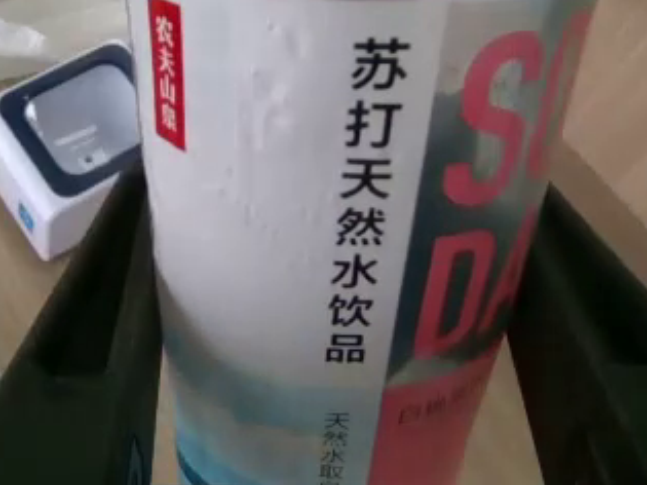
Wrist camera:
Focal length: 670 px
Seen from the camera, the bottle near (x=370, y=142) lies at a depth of 7.2 cm.
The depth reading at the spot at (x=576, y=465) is 8.6 cm.
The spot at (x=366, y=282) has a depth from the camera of 8.2 cm.
